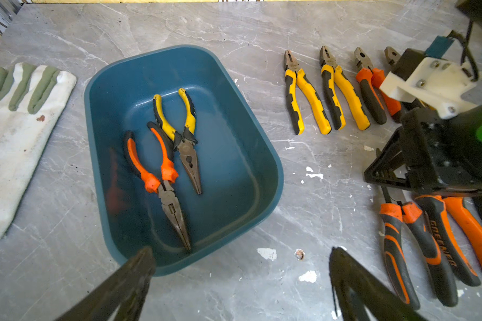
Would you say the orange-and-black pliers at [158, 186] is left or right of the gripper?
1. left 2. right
1.
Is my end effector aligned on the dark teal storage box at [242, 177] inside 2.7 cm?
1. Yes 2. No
2.
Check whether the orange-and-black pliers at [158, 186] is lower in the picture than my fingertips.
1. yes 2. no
2.
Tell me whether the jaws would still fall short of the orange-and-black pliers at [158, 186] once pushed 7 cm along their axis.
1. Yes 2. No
1.
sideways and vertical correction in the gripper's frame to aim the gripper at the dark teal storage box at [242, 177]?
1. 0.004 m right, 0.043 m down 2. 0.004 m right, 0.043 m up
1.
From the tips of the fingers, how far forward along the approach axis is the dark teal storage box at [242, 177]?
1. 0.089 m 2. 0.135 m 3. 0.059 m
2.
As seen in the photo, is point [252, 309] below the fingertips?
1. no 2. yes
2.
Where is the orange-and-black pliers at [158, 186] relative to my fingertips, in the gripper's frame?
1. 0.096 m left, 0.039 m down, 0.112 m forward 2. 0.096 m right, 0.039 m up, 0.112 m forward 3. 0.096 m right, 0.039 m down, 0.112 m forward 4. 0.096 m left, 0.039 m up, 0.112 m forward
1.
